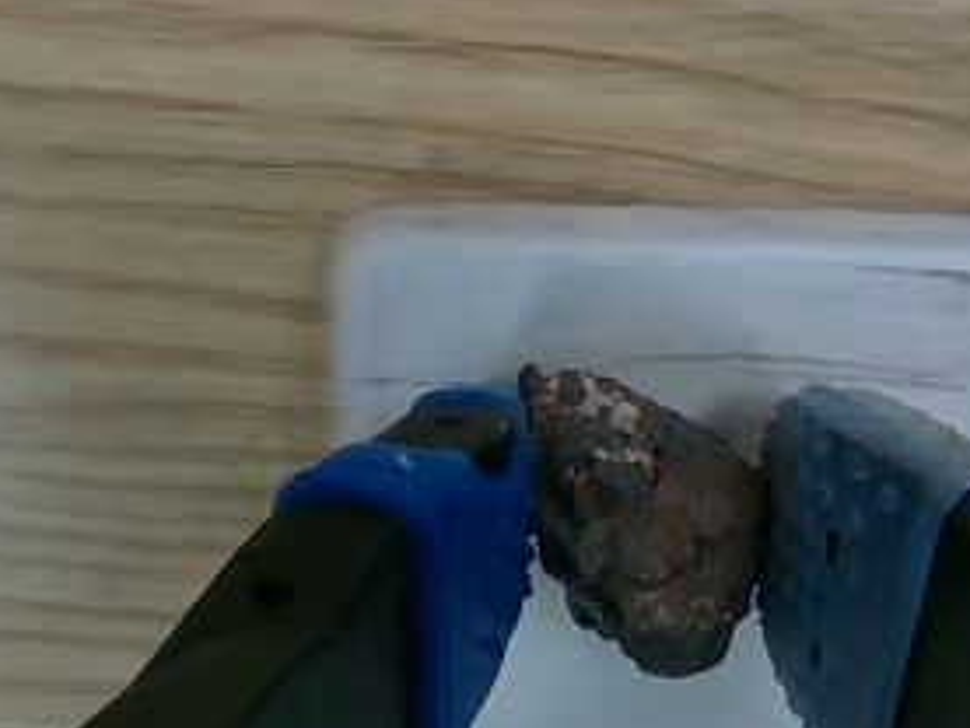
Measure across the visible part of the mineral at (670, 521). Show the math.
Physical size ≈ 2.2 cm
Endpoints: (530, 521), (761, 521)
Size in pixels = 761 − 530 = 231 px
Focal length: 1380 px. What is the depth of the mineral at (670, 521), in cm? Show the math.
Distance = focal length × physical size / size in pixels = 1380 × 2.2 / 231 = 13.1 cm
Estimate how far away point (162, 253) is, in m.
0.13
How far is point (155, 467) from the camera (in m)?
0.14
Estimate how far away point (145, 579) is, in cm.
14.5
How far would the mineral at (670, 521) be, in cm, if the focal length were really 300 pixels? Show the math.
Distance = focal length × physical size / size in pixels = 300 × 2.2 / 231 = 2.9 cm
